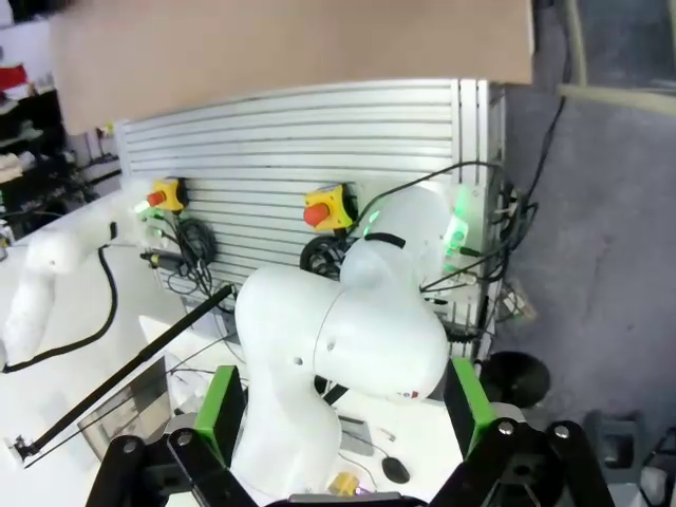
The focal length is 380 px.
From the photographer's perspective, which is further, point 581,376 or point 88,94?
point 581,376

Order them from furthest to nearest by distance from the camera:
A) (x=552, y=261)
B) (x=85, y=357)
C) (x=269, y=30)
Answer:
(x=85, y=357), (x=552, y=261), (x=269, y=30)

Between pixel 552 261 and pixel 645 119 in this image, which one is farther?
pixel 552 261

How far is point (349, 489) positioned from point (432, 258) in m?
0.829

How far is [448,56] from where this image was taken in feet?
1.404

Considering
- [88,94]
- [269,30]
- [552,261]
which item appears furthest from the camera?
[552,261]

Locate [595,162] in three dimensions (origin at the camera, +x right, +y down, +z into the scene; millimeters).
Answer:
(914, -349, 1095)

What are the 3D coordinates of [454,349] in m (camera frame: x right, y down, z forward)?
(0.261, 0.191, 0.793)

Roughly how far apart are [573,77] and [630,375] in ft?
4.348

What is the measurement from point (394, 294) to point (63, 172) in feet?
10.829

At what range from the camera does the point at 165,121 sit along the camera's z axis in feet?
2.946

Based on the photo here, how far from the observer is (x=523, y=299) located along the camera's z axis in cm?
147.4

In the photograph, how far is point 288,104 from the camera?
0.719 m

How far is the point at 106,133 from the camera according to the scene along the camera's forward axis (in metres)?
2.251

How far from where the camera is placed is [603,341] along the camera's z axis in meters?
1.352

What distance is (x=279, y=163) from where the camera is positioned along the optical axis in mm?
794

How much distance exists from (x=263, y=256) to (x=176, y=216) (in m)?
0.292

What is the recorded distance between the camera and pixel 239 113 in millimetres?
783

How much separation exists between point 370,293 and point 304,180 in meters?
0.433

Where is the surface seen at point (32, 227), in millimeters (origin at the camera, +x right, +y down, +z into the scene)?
(-2747, -308, 2690)

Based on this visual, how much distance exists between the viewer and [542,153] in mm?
1176

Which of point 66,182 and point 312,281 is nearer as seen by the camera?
point 312,281

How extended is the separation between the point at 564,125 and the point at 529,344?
96.5 centimetres
